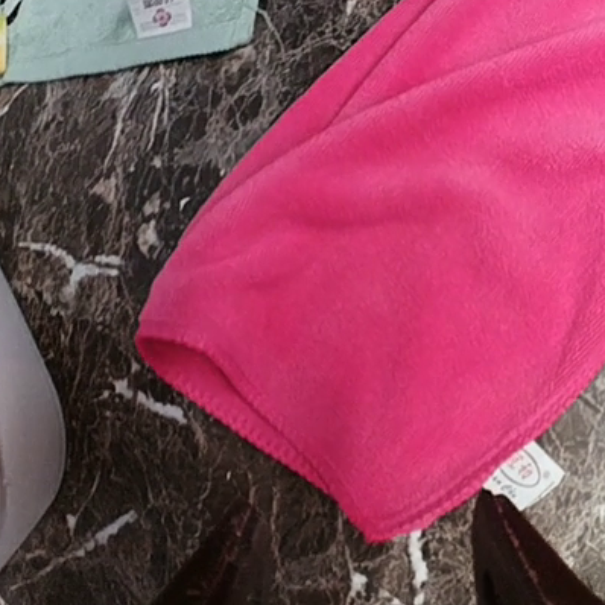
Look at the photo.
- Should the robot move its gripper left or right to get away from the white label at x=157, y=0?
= right
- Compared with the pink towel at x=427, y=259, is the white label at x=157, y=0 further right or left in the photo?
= left
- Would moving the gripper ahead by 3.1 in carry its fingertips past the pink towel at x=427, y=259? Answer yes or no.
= No.
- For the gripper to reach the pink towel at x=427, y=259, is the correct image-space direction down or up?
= up
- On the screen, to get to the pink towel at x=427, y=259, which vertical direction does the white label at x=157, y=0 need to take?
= down
